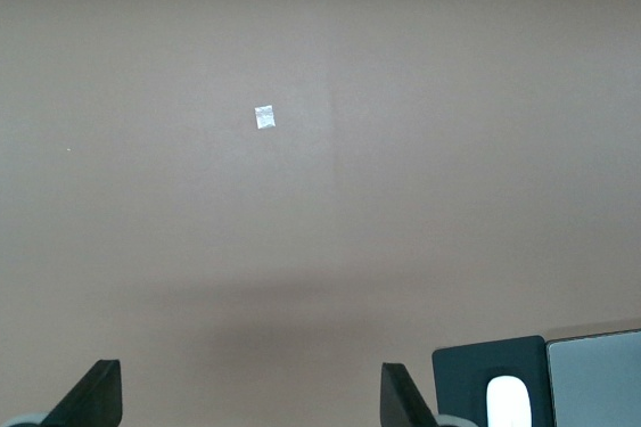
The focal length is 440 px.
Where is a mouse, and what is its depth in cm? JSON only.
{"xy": [508, 396], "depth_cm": 61.6}
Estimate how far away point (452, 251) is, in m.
0.619
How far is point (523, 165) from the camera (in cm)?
61.2
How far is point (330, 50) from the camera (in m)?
0.604
